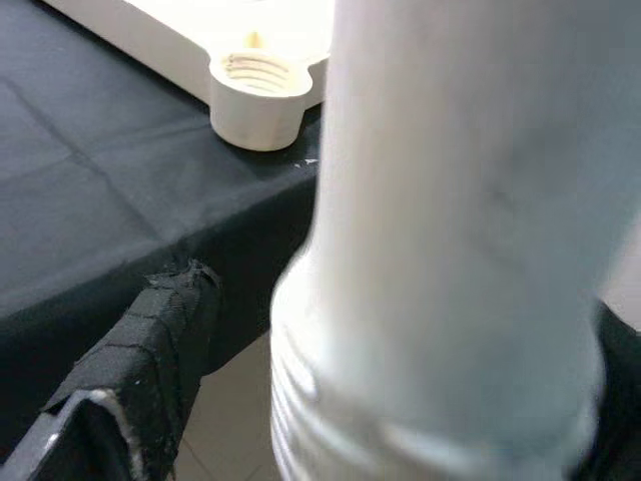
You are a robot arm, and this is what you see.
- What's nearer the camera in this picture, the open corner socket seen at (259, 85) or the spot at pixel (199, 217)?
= spot at pixel (199, 217)
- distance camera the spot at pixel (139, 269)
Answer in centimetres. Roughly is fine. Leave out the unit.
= 15
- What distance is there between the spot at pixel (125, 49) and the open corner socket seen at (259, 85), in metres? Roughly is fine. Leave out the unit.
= 0.10
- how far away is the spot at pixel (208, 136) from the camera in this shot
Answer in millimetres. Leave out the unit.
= 219
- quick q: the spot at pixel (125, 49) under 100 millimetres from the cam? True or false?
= False.
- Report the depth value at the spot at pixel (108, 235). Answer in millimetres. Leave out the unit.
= 158
